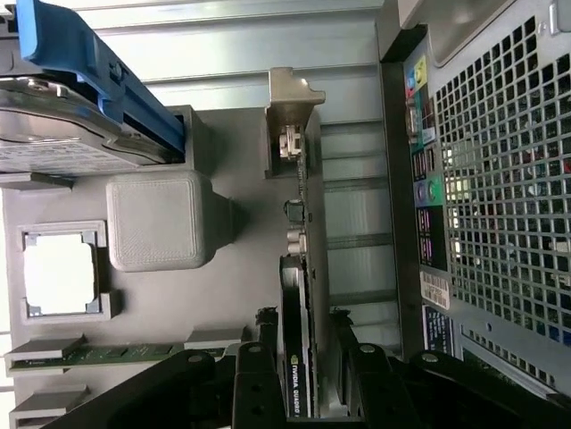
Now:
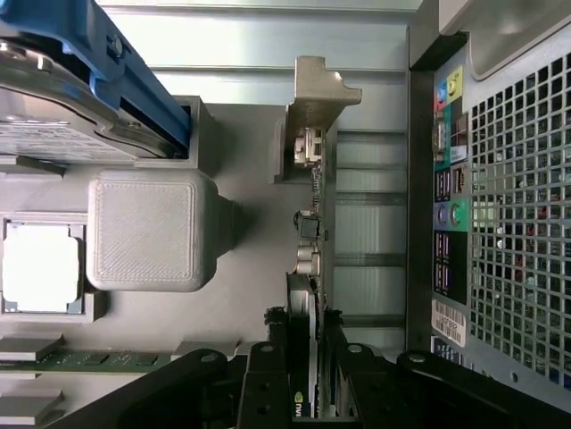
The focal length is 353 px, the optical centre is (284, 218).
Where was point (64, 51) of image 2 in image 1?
[78, 80]
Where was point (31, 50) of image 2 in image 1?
[52, 82]
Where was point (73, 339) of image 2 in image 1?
[94, 336]
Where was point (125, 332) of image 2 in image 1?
[141, 327]
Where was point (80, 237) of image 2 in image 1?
[92, 242]
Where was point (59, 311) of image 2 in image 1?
[79, 311]
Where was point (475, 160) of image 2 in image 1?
[442, 139]
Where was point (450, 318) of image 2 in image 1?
[435, 286]
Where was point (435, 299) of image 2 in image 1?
[422, 271]
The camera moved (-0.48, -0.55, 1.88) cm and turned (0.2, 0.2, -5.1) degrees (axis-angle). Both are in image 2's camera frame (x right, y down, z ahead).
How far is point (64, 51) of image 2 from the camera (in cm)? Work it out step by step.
In image 1: (78, 80)
Lens distortion: small
Corrected for the turn = (78, 80) rotated by (-0.2, -0.2, 5.1) degrees = (90, 63)
Disparity in x = 90 − 64 = 26 px
Pixels from centre = 90 − 284 = -194 px
Depth = (focal length × move right − pixels from centre × move ahead) / disparity = (353 × (-0.48) − (-194) × 1.88) / 26 = (-169.44 − (-364.72)) / 26 = 195.28 / 26 = 7.5 cm
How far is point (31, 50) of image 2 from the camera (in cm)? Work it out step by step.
In image 1: (52, 82)
Lens distortion: small
Corrected for the turn = (52, 82) rotated by (-0.2, -0.2, 5.1) degrees = (64, 63)
Disparity in x = 64 − 31 = 33 px
Pixels from centre = 64 − 284 = -220 px
Depth = (focal length × move right − pixels from centre × move ahead) / disparity = (353 × (-0.48) − (-220) × 1.88) / 33 = (-169.44 − (-413.6)) / 33 = 244.16 / 33 = 7.4 cm
